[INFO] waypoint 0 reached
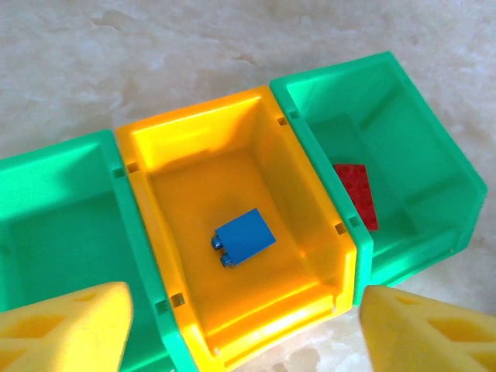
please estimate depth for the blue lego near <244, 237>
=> About 237 millimetres.
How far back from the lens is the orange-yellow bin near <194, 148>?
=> About 261 millimetres.
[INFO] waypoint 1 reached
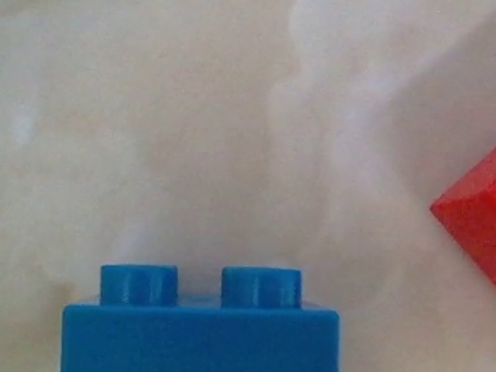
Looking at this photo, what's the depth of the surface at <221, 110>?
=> About 101 millimetres.
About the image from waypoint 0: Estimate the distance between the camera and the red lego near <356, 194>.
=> About 274 millimetres.
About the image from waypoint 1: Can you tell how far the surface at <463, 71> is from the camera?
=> About 106 millimetres.
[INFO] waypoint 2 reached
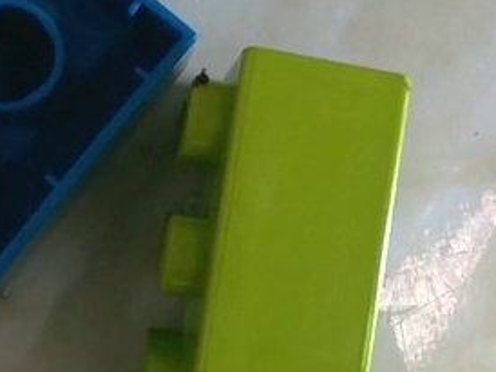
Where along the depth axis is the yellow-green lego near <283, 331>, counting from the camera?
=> About 76 millimetres.
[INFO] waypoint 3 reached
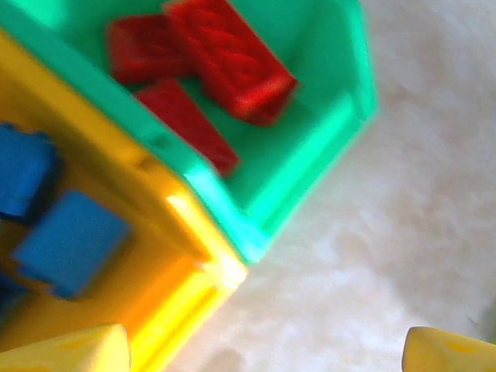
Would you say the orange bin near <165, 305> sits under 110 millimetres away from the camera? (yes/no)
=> No.
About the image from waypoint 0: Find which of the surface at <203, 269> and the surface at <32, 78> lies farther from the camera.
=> The surface at <32, 78>.
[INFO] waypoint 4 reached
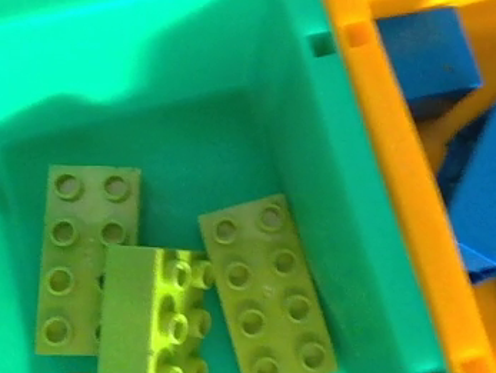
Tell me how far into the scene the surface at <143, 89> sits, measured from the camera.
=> About 200 millimetres.
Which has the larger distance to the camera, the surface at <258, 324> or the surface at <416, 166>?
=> The surface at <258, 324>.
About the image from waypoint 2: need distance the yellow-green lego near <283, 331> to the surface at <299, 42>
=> About 51 millimetres.
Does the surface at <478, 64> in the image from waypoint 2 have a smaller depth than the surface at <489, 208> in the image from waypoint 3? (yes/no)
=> Yes.
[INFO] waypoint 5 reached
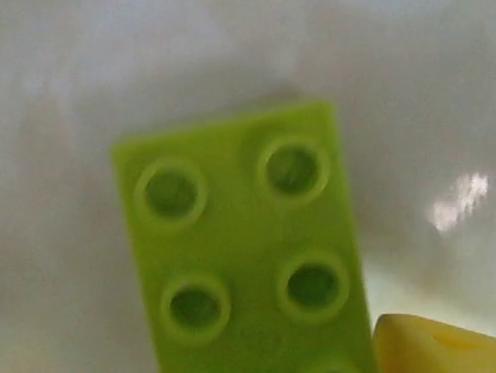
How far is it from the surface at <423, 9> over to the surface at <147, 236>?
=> About 59 millimetres.
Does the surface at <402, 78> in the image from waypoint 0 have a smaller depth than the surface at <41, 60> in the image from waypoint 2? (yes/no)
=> No.
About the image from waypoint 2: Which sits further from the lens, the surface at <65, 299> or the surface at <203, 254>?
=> The surface at <65, 299>.
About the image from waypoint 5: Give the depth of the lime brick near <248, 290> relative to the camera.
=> About 77 millimetres.
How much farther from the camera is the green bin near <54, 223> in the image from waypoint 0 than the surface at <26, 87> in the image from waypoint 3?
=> 102 millimetres.
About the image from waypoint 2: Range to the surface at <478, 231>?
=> About 113 millimetres.
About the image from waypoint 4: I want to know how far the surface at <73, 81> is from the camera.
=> About 179 millimetres.
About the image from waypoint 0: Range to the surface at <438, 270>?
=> About 285 millimetres.
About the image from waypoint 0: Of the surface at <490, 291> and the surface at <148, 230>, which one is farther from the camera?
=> The surface at <490, 291>.
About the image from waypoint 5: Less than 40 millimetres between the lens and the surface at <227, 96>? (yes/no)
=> No.
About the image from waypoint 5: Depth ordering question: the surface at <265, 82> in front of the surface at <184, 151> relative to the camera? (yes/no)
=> No.
